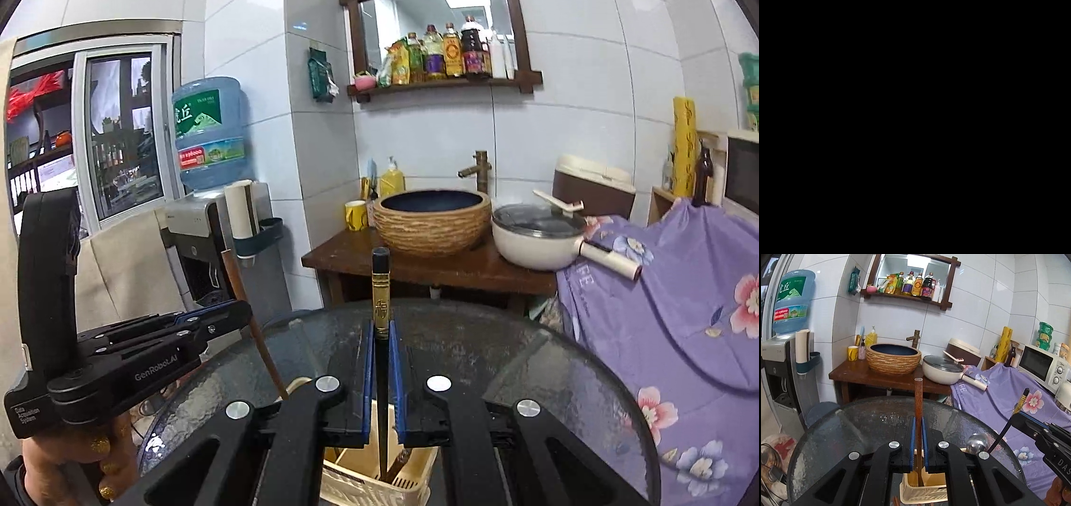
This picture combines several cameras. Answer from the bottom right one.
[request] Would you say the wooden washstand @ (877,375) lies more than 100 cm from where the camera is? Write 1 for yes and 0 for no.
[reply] 0
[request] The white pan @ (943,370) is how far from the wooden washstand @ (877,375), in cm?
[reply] It's about 40.4 cm.
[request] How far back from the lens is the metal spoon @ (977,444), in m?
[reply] Depth: 0.196 m.
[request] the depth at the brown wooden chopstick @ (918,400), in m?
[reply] Estimated at 0.111 m.
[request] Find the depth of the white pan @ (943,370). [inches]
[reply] It's 29.7 in away.
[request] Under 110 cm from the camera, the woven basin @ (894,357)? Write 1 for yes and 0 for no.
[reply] 1
